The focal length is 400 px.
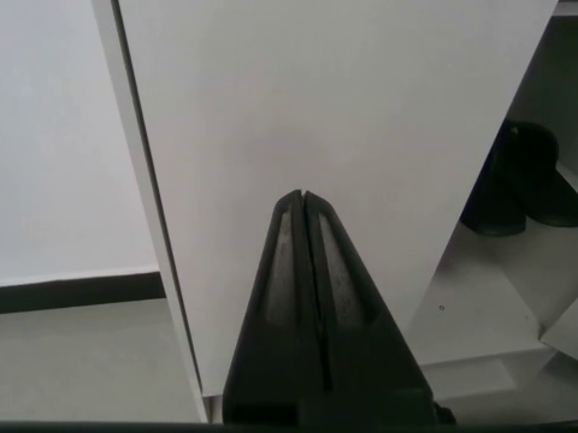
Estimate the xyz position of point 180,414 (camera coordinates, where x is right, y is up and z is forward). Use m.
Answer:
(-0.175, -0.317, 0.608)

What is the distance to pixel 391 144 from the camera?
29.9 cm

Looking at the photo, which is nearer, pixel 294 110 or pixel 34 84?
pixel 294 110

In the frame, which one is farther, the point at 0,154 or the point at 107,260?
the point at 107,260

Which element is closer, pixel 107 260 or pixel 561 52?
pixel 561 52

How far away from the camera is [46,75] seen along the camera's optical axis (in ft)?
1.513

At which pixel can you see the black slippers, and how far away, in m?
[525,181], 0.485 m

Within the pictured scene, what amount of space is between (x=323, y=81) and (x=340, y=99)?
0.061ft

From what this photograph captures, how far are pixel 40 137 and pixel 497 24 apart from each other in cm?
53.6

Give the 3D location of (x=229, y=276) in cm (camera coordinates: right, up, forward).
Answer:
(-5.4, -5.4, 34.7)

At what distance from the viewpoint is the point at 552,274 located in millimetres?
577

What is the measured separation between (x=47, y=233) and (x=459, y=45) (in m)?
0.638

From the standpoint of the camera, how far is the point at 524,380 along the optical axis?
2.129 ft

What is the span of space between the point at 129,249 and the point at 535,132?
64.5 centimetres

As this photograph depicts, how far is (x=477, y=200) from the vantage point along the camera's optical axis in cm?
45.6

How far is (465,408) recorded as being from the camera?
25.50 inches

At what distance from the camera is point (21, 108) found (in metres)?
0.480

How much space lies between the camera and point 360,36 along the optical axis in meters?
0.241
